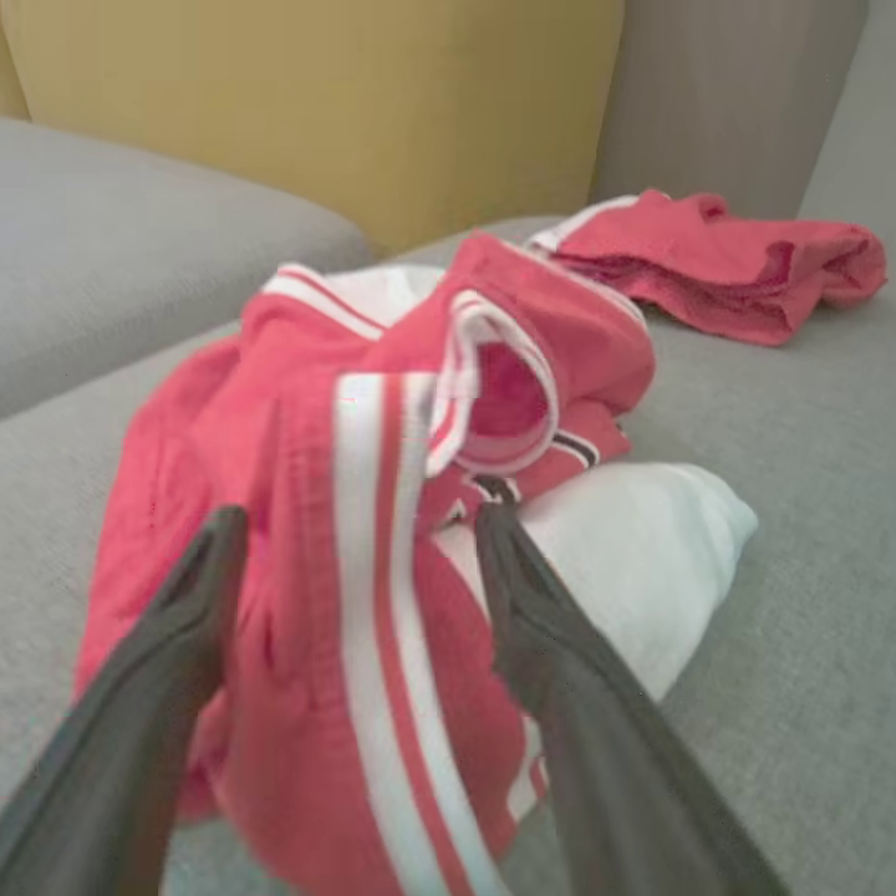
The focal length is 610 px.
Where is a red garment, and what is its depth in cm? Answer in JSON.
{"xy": [731, 271], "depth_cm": 29.8}
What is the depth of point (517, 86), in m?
0.574
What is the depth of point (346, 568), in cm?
8.9
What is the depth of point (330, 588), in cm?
8.9
